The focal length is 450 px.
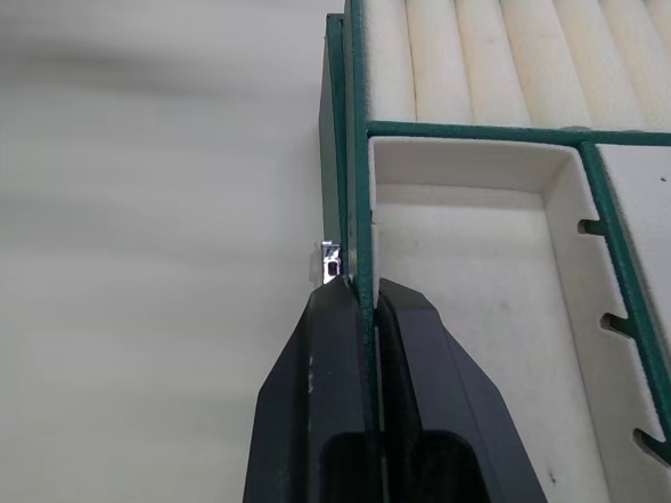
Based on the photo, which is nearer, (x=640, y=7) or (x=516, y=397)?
(x=516, y=397)

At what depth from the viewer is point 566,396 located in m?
0.104

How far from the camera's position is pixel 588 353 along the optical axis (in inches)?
4.10

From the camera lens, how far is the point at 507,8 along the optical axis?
0.471 feet

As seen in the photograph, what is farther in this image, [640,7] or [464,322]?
[640,7]

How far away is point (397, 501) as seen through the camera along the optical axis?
6.5 centimetres

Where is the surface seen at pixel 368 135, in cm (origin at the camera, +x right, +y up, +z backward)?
(0.8, 2.9, -11.1)

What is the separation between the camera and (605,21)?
14.2 cm

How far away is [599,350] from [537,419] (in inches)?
0.82

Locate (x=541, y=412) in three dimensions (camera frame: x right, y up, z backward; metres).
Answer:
(0.048, -0.037, -0.103)

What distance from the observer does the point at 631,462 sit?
0.295ft

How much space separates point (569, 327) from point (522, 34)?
9.0cm

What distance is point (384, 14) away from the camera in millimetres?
133

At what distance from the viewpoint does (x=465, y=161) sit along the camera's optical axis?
11.7 centimetres

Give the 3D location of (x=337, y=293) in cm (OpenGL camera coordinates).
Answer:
(0.0, -0.8, -8.7)

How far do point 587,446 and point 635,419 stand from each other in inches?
0.61

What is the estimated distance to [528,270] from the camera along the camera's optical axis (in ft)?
0.385

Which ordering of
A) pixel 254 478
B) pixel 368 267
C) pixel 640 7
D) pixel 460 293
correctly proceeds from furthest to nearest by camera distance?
pixel 640 7 > pixel 460 293 > pixel 368 267 > pixel 254 478

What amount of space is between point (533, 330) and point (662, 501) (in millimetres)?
40

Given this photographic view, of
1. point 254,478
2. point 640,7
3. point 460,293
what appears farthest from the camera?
point 640,7

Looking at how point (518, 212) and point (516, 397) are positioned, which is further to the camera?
point (518, 212)

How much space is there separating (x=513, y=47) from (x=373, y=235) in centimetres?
8.6

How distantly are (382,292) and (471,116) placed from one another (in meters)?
0.062
